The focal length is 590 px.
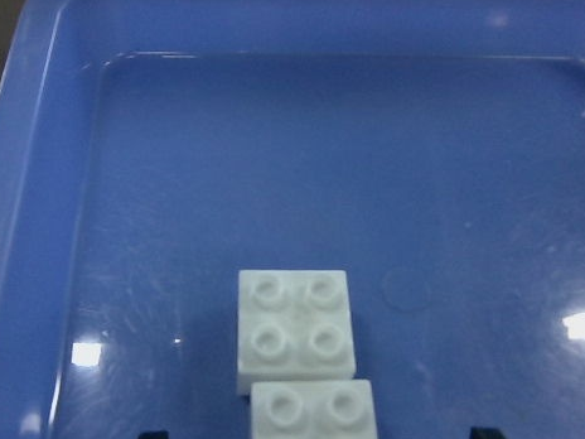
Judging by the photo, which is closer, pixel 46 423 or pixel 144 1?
pixel 46 423

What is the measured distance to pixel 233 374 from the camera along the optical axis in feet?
0.568

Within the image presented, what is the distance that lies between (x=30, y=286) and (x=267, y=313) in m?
0.068

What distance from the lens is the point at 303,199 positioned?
211 mm

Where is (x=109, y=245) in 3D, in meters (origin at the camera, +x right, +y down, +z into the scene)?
(-0.061, 0.009, 0.193)

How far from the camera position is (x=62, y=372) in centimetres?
16.7

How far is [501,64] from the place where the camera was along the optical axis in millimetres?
263

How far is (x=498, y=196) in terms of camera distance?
0.724ft

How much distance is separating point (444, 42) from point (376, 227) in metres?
0.101

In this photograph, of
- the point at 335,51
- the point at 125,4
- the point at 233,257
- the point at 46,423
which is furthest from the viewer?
the point at 335,51

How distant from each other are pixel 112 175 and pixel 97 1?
0.235ft

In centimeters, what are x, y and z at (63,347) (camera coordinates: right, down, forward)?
(-6.8, 3.8, 17.1)

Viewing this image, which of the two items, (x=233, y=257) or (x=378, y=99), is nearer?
(x=233, y=257)

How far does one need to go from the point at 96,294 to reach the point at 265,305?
5.7cm

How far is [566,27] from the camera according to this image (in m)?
0.259

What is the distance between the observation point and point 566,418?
174 mm

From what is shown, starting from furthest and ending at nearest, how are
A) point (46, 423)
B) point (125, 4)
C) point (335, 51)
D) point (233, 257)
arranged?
point (335, 51) → point (125, 4) → point (233, 257) → point (46, 423)

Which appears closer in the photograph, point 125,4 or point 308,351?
point 308,351

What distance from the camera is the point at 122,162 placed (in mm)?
214

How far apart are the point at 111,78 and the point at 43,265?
0.313 ft

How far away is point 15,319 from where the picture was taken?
0.508 ft

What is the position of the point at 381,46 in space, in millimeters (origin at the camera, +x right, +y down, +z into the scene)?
(38, -75, 257)

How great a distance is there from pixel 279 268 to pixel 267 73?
93 millimetres
